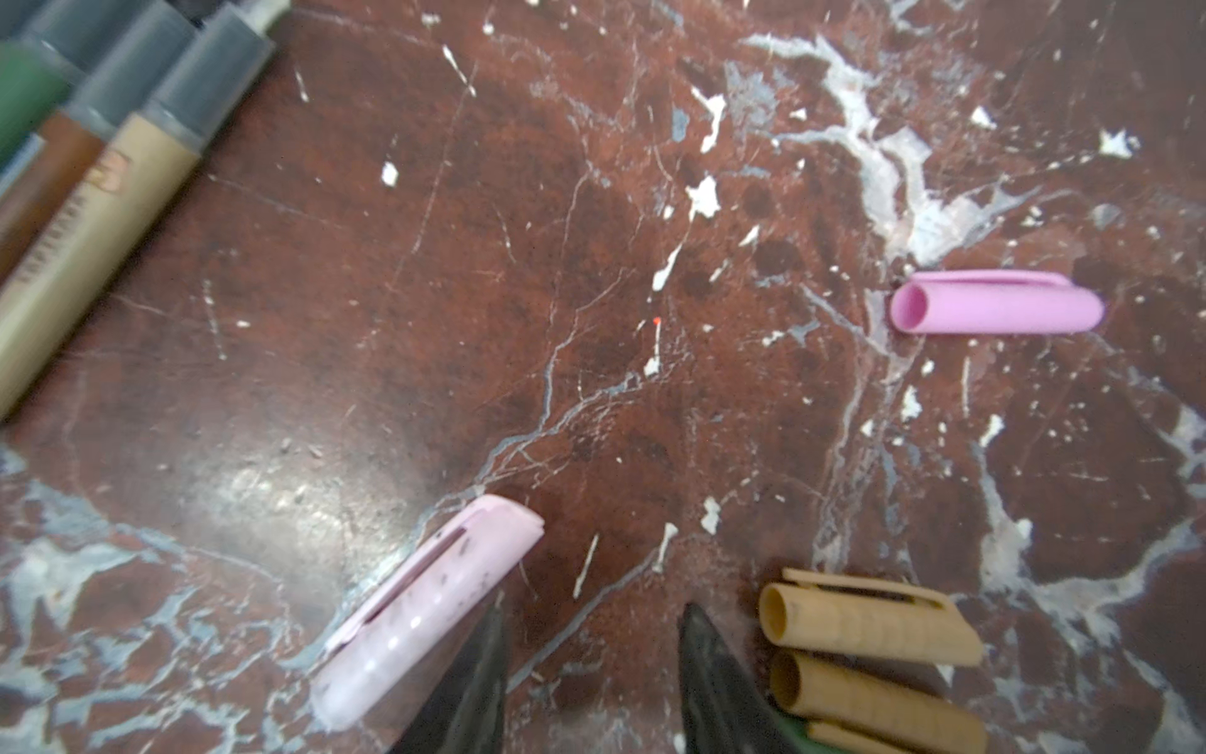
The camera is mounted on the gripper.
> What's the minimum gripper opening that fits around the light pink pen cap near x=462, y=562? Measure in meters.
~0.018 metres.
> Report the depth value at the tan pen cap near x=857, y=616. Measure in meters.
~0.107 metres.
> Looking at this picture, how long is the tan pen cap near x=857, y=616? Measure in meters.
~0.057 metres.
